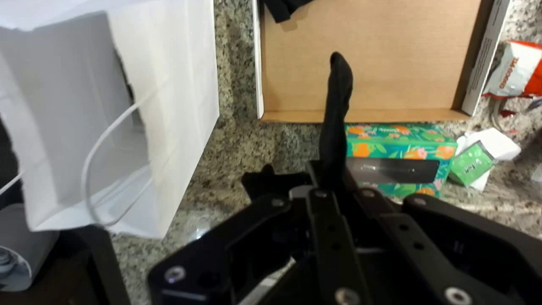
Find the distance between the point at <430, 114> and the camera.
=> 60.6 centimetres
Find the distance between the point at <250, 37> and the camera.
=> 55.6 centimetres
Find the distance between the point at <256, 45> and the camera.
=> 53.7 centimetres
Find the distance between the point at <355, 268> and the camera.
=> 7.9 centimetres
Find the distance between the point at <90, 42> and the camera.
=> 42.2 centimetres
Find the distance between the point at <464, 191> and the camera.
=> 64.8 centimetres
